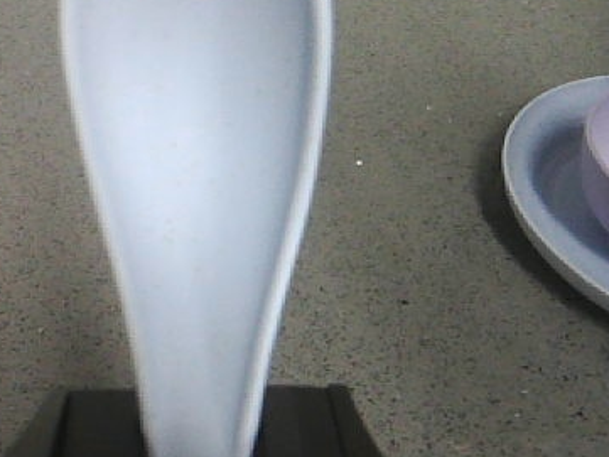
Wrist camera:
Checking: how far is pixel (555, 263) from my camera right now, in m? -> 0.456 m.
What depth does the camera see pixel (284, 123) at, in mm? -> 116 mm.
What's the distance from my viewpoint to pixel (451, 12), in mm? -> 670 mm.
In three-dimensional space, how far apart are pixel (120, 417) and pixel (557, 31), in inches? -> 24.4 in.
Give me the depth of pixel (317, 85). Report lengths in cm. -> 11.3 cm.
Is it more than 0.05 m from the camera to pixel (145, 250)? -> Yes.
